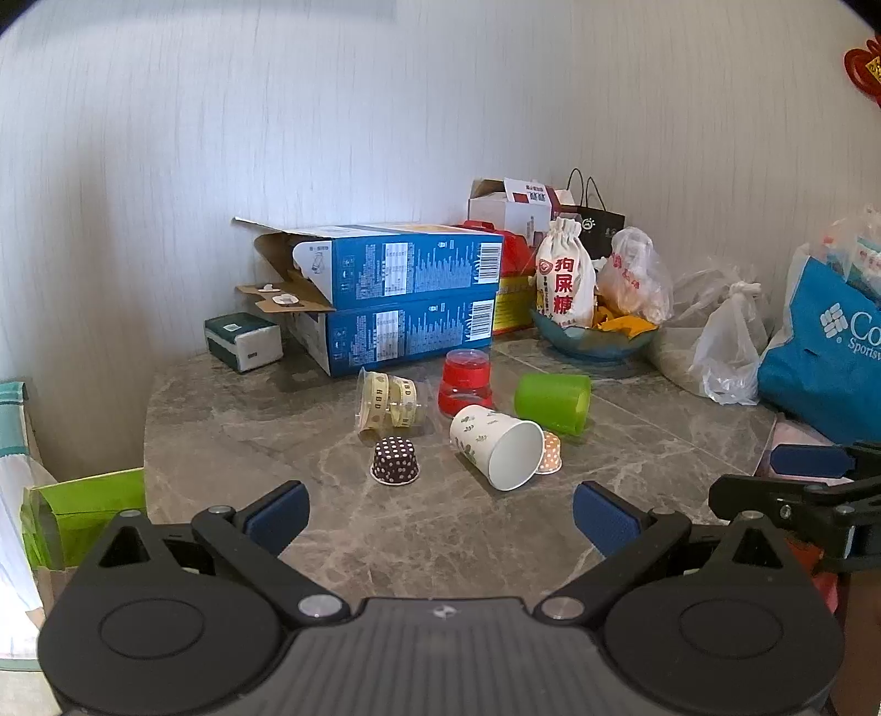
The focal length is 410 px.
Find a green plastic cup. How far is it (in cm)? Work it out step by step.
Pixel: (554, 401)
Edge pixels: (513, 400), (589, 406)
Size in pixels = sqrt((589 - 513)^2 + (406 - 400)^2) = 76 px
Real size ≈ 9.3 cm
Distance from the camera = focal length * real size / size in pixels = 410 * 9.3 / 76 = 50.2 cm
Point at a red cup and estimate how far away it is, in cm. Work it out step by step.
Pixel: (466, 381)
Edge pixels: (440, 384), (490, 381)
Size in pixels = sqrt((490 - 440)^2 + (384 - 381)^2) = 50 px
Real size ≈ 6.1 cm
Distance from the camera = focal length * real size / size in pixels = 410 * 6.1 / 50 = 50.0 cm
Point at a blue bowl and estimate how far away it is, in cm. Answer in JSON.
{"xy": [595, 339], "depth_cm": 63.7}
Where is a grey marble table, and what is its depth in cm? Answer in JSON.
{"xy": [441, 529], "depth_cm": 34.1}
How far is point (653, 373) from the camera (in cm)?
66.9
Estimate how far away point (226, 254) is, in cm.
64.4
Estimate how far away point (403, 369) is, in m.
0.639
